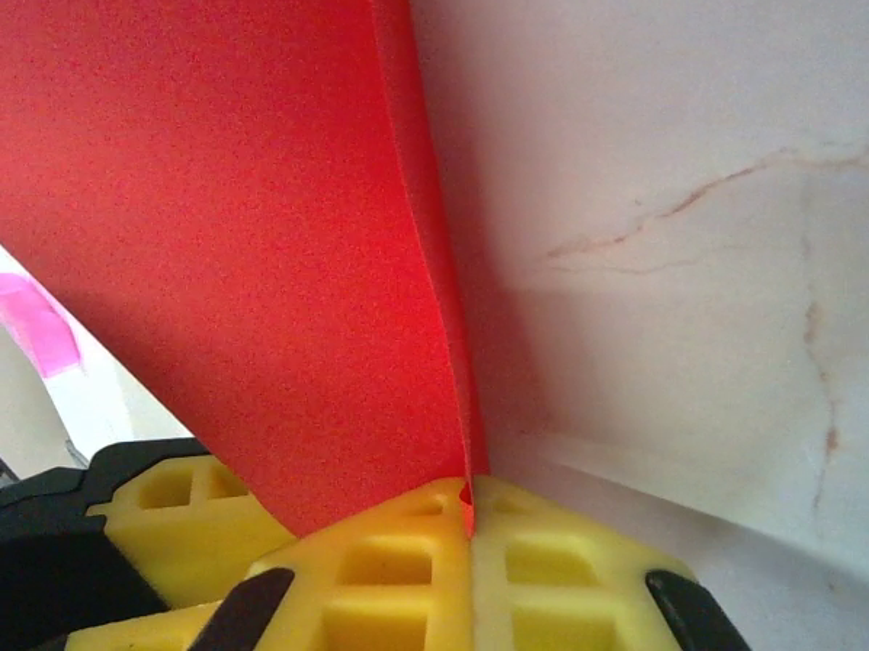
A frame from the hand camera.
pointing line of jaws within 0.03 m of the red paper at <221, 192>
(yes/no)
no
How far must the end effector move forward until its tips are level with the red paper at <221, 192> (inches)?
1.4 in
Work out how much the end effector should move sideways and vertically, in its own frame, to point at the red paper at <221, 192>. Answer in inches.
1.8 in left, 1.7 in up
